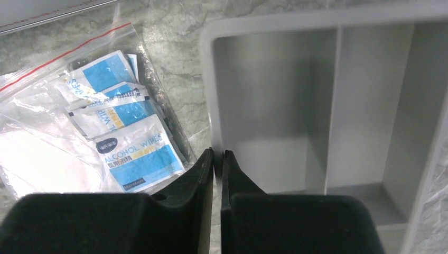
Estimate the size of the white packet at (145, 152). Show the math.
Real size ~ 4.9 cm
Edge pixels: (107, 169), (170, 142)
Size in the image = sqrt((170 - 107)**2 + (169 - 142)**2) = 69 px
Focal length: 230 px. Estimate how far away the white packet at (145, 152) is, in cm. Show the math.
Distance = focal length * real size / size in the image = 230 * 4.9 / 69 = 16.3 cm
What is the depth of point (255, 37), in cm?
14.8
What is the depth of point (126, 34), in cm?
14.5
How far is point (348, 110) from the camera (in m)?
0.169
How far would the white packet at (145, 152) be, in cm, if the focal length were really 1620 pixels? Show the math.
Distance = focal length * real size / size in the image = 1620 * 4.9 / 69 = 115.0 cm
